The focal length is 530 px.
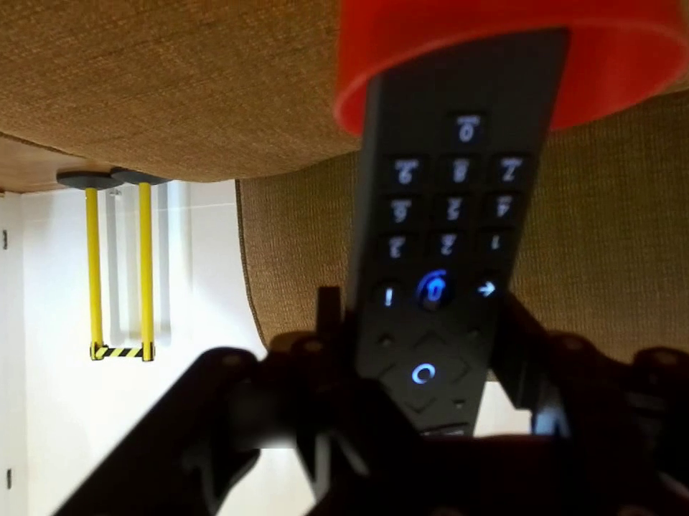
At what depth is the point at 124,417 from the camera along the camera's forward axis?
110.98 inches

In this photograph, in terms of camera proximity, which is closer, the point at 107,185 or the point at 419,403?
the point at 419,403

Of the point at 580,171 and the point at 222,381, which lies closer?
the point at 222,381

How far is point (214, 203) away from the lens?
8.712 feet

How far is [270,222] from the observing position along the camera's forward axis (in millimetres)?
574

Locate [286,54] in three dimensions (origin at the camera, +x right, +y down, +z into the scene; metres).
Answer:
(-0.031, -0.109, 0.279)

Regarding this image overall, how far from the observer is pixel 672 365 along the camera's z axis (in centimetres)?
11.9

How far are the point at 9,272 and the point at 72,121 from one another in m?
3.284

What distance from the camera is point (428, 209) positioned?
0.431 feet

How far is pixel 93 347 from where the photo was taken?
9.357ft

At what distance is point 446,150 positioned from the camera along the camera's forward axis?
0.126 metres

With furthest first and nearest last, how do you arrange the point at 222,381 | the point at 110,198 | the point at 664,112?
the point at 110,198, the point at 664,112, the point at 222,381

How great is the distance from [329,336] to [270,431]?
0.026 meters

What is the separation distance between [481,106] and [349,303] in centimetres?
6.0

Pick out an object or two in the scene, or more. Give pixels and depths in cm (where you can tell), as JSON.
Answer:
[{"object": "black remote", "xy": [448, 201], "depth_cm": 13.2}, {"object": "red cup", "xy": [616, 71]}]

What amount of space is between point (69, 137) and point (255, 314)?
0.299m

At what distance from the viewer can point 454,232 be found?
13.6cm

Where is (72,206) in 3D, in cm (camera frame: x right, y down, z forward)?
(-161.0, -30.8, 302.2)
